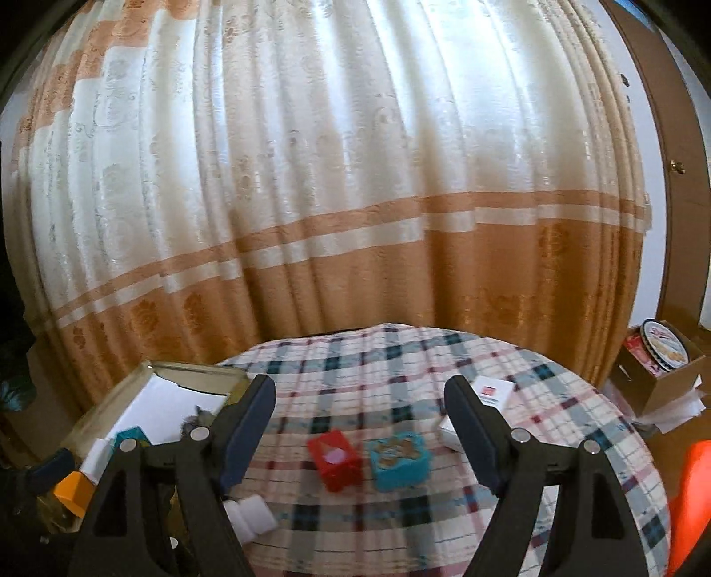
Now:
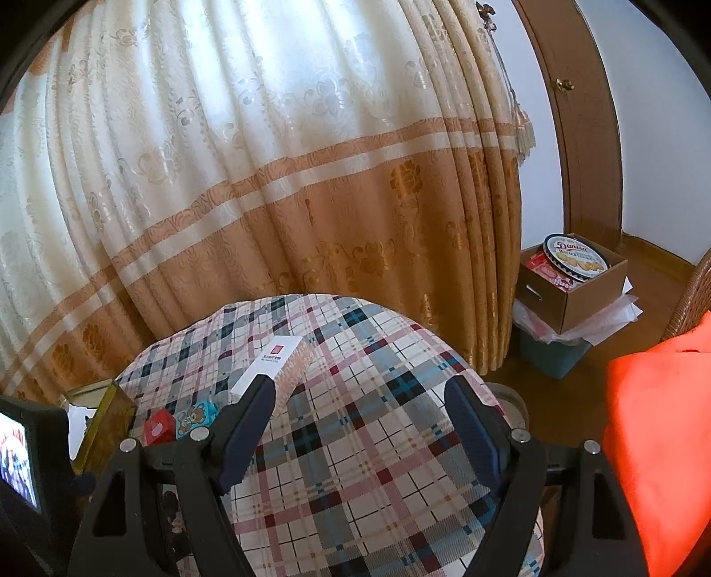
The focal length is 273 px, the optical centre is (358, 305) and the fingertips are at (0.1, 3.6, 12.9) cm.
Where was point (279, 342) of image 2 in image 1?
[488, 384]
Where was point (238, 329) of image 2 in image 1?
[410, 354]
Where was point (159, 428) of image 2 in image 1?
[338, 454]
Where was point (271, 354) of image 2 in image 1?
[484, 394]
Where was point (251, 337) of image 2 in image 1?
[432, 367]
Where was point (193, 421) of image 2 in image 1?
[402, 456]
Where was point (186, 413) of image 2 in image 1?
[385, 443]
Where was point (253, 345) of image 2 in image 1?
[437, 378]
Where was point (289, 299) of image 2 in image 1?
[465, 337]
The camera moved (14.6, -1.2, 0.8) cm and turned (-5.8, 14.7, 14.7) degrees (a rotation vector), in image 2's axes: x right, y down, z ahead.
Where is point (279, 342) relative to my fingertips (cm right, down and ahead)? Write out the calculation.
In image 1: (488, 384)
Lens distortion: too large to triangulate
Estimated depth ≈ 25.0 cm
Right of the camera ≈ -7.5 cm
Down from the camera ≈ 3.5 cm
Offset = (right, down, depth) − fingertips = (-7.5, 3.5, 25.0) − (0.1, 3.6, 12.9) = (-7.6, -0.1, 12.1) cm
Is that point where the fingertips would close? no
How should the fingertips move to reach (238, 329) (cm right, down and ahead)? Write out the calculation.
In image 1: (410, 354)
Lens distortion: too large to triangulate
Estimated depth ≈ 33.7 cm
Right of the camera ≈ -15.9 cm
Down from the camera ≈ 3.1 cm
Offset = (right, down, depth) − fingertips = (-15.9, 3.1, 33.7) − (0.1, 3.6, 12.9) = (-16.0, -0.5, 20.8) cm
Is that point where the fingertips would close? no
